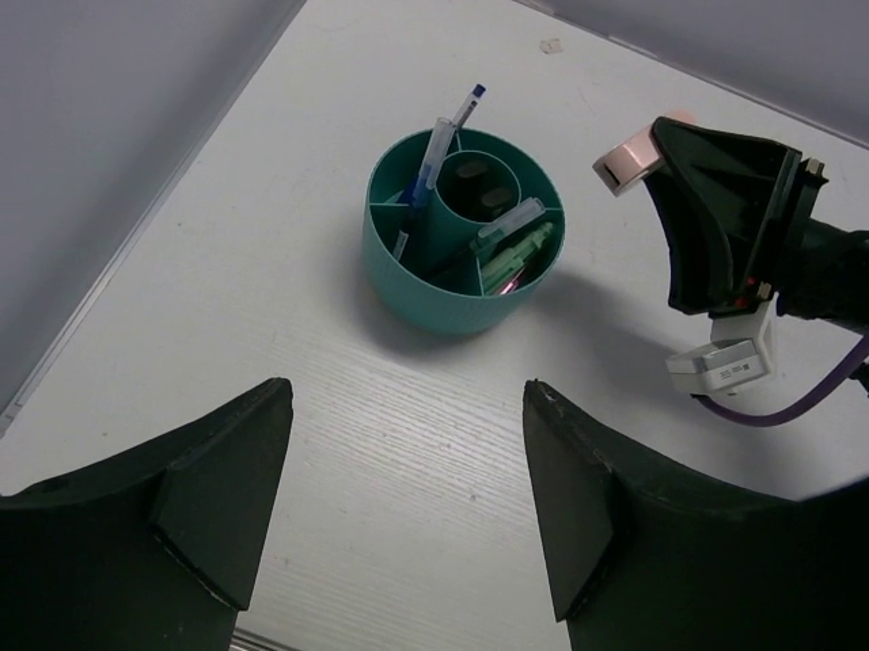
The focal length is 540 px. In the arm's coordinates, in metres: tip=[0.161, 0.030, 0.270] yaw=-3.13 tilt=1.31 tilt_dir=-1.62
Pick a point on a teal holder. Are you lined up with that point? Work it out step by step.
Teal holder: at (454, 305)
Spot straight below the gripper: (342, 497)
Gap right in the picture ≈ 0.064 m
Gap up in the picture ≈ 0.122 m
Picture right, in the arm's axes = (cos(yaw), sin(yaw)) = (cos(-3.13), sin(-3.13)) = (-1.000, -0.012)
Picture up, in the arm's axes = (-sin(yaw), cos(yaw)) = (0.012, -1.000)
Move = gap right · picture right + gap up · picture up = 0.064 · (-1.000, -0.012) + 0.122 · (0.012, -1.000) = (-0.063, -0.123) m
Target = tip + move = (0.161, 0.030) + (-0.063, -0.123) = (0.098, -0.093) m
Distance to move = √((-0.063)² + (-0.123)²) = 0.138 m
Lined up (within 0.02 m)? 0.138 ≥ 0.02, so no
